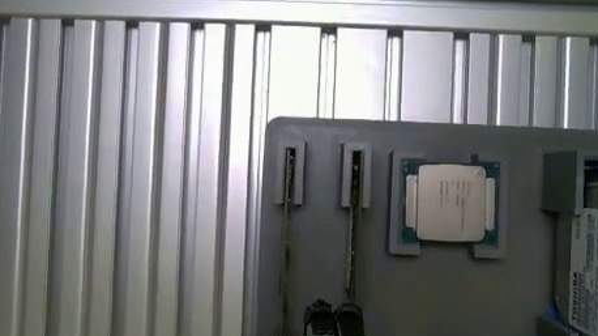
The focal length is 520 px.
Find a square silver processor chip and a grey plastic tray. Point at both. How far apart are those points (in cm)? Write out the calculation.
Square silver processor chip: at (449, 188), depth ≈ 28.1 cm
Grey plastic tray: at (452, 306), depth ≈ 29.2 cm
Gap across the image ≈ 6.8 cm
Depth gap = 29.2 - 28.1 = 1.1 cm
Total distance = √(gap across the image² + depth gap²) = √(6.8² + 1.1²) = 6.9 cm
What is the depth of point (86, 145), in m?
0.311
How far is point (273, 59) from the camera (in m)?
0.309
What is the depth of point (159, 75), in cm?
31.3
